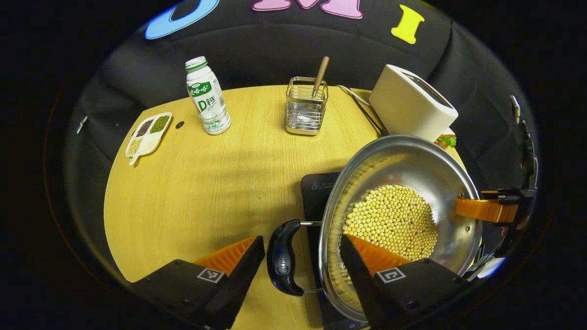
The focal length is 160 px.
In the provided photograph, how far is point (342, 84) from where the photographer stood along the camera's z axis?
465 mm

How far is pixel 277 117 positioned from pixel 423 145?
31.0cm

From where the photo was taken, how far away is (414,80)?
25.6cm

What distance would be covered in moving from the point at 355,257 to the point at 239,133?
1.075ft

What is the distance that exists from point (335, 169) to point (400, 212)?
0.471ft

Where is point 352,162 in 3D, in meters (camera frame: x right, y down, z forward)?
(0.056, -0.003, 0.145)

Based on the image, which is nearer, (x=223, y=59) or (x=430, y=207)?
(x=430, y=207)

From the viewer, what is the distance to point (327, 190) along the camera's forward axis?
0.659 feet

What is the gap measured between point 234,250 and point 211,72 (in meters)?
0.302

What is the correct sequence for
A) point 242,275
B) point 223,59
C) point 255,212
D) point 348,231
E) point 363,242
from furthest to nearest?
point 223,59 → point 255,212 → point 348,231 → point 363,242 → point 242,275

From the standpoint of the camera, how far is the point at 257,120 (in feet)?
1.156

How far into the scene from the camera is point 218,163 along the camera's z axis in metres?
0.285

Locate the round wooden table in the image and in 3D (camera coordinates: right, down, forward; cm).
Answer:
(196,194), at (-17.6, 5.9, 24.5)

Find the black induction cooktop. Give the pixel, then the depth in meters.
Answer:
[318, 188], 0.204 meters

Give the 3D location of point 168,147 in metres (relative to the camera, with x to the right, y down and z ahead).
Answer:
(-0.312, -0.051, 0.302)

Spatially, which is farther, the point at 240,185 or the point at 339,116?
the point at 339,116

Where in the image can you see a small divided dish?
[148, 133]

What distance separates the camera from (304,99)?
246 mm

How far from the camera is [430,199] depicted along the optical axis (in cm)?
18.6

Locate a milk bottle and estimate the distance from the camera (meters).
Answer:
(207,96), 0.234 meters

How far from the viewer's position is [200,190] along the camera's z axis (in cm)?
25.0

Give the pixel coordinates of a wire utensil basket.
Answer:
(306, 107)

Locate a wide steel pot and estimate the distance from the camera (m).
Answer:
(404, 164), 0.190 m
